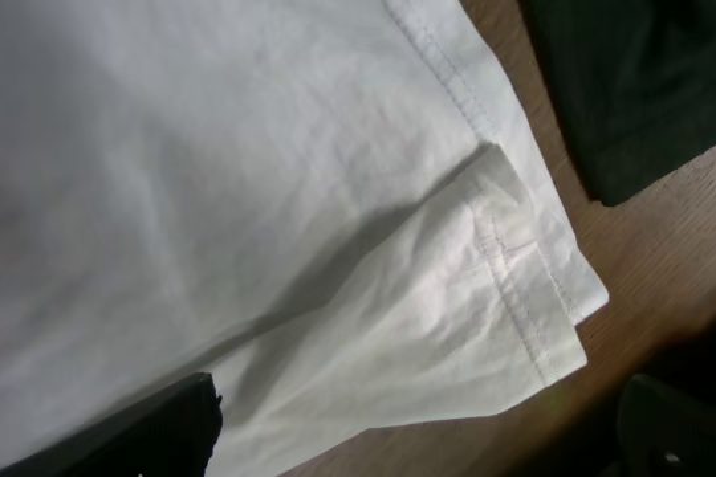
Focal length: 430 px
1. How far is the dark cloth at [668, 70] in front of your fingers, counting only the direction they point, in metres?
That'd be 0.086 m.
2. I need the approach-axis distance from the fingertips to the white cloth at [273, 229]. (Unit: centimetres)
About 7.9 cm along the axis.
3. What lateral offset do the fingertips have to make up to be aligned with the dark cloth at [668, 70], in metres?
Should be 0.086 m to the right.
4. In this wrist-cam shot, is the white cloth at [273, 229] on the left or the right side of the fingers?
My answer: left.
